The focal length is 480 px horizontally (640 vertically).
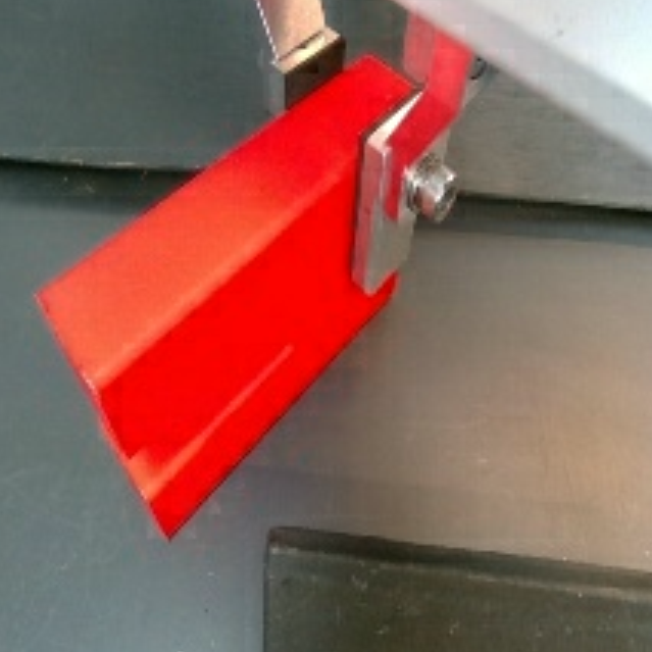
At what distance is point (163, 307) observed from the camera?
0.103m

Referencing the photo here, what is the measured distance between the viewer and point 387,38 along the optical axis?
188 mm

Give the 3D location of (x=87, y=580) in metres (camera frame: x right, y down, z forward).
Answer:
(-0.066, 0.053, 0.129)

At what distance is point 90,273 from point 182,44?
11.7cm

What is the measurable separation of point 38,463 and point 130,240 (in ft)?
0.238

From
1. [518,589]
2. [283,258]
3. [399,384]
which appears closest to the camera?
[518,589]

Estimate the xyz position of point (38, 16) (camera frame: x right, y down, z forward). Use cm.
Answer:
(-12.1, -9.8, 19.5)

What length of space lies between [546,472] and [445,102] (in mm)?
89

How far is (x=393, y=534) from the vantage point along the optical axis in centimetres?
13.8

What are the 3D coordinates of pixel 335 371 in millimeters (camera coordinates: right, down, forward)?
(3, 12, 163)

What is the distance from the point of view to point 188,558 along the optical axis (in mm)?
133

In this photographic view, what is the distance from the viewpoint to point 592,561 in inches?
5.32

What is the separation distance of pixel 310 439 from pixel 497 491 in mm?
57

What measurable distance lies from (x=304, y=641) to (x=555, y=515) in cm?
8.2

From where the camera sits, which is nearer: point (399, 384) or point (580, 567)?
point (580, 567)

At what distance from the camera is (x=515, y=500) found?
0.143 meters

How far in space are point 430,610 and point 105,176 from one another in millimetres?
188

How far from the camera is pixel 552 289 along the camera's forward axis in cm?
18.2

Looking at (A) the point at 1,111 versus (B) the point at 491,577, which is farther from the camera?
(A) the point at 1,111

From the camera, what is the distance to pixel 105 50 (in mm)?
194

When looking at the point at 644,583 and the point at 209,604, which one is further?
the point at 209,604

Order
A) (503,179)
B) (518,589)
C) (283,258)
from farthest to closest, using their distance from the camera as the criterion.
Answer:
1. (503,179)
2. (283,258)
3. (518,589)

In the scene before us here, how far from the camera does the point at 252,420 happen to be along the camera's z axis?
0.488 feet
